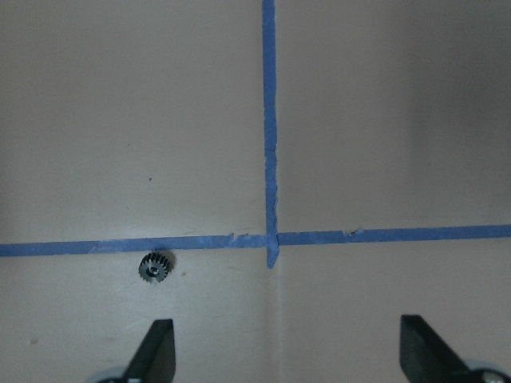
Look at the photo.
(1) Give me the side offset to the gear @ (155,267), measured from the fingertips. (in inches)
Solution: Maybe 4.2 in to the left.
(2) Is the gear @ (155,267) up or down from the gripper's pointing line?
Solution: The gripper should go down.
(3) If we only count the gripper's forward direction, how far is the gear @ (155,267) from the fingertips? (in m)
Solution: About 0.177 m, forward only.
